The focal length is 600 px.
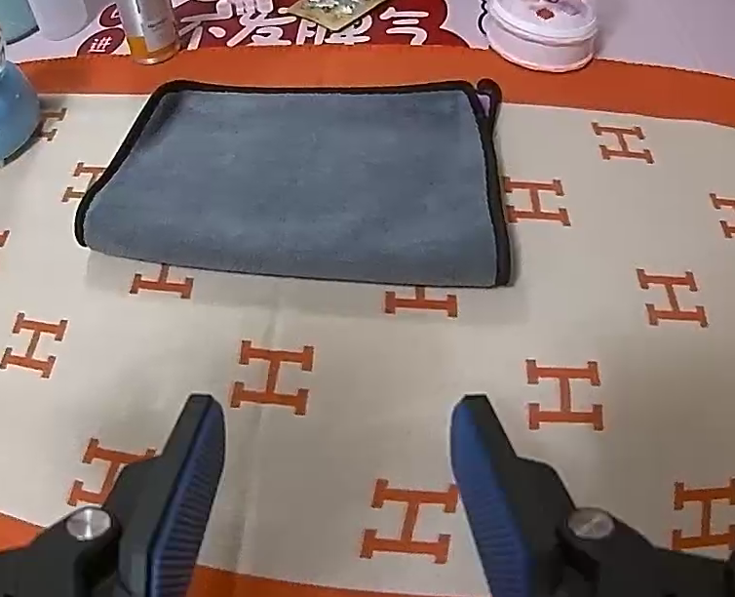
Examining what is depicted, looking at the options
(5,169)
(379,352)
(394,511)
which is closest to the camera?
(394,511)

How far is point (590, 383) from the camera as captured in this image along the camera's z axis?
0.341 meters

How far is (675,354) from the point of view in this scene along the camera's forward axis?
1.138 feet

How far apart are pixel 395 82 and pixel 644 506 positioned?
38.4 centimetres

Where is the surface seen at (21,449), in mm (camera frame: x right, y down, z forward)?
(-216, 99, 324)

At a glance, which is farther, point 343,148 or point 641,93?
point 641,93

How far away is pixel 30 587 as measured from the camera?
0.066 meters

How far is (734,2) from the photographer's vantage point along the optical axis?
1.917ft

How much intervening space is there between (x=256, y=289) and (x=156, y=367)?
0.082 m

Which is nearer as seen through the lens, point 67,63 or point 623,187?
point 623,187

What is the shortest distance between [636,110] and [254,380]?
0.387m

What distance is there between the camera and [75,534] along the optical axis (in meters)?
0.078

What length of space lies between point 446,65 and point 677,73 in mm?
234

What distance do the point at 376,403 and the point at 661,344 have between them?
186mm

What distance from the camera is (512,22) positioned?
47.2 cm

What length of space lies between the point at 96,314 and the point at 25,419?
0.088 metres

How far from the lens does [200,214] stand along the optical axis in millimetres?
395

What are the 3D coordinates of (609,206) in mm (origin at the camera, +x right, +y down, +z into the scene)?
(179, -65, 411)

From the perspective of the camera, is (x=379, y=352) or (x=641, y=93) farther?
(x=641, y=93)

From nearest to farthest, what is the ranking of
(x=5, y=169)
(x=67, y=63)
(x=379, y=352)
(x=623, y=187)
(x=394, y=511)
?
(x=394, y=511)
(x=379, y=352)
(x=623, y=187)
(x=5, y=169)
(x=67, y=63)

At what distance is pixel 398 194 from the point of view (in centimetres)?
40.3

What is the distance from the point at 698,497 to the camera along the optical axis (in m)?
0.297

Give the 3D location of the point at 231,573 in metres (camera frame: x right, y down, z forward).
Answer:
(-0.070, 0.148, 0.289)
